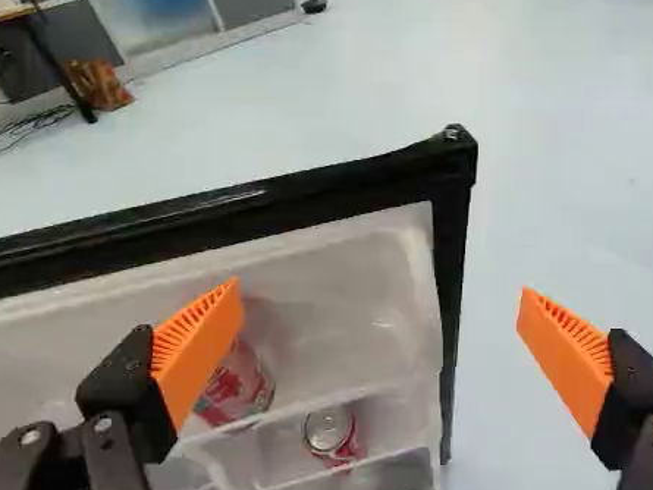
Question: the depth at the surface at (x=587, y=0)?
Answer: about 9.0 ft

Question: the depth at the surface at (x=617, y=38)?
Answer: about 6.8 ft

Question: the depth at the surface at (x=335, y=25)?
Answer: about 11.0 ft

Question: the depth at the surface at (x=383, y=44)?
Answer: about 9.0 ft

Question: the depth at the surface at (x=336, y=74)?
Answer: about 8.1 ft

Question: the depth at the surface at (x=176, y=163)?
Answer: about 6.6 ft

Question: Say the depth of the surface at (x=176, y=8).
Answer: about 10.1 ft

